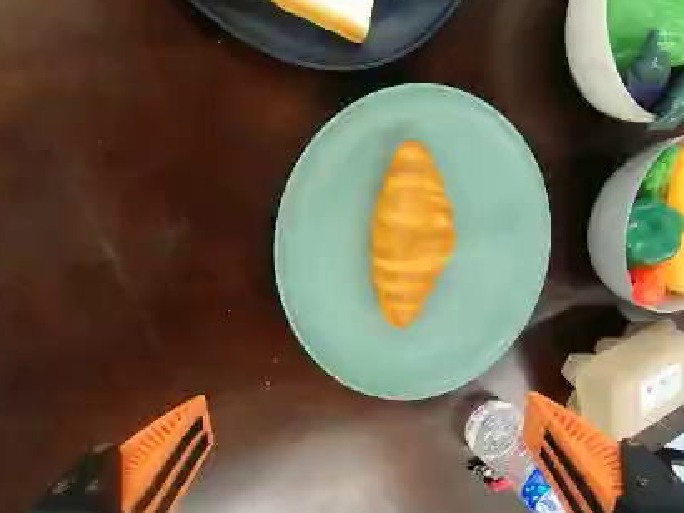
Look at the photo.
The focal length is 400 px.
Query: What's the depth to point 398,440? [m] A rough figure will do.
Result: I'd say 0.37 m.
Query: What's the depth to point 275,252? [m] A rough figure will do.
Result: Its depth is about 0.30 m.
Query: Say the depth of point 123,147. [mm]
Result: Depth: 285 mm.
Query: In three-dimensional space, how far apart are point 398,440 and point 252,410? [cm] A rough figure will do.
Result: I get 15 cm.
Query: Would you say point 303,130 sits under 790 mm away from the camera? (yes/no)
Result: yes
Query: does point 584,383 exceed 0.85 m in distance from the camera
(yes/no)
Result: no
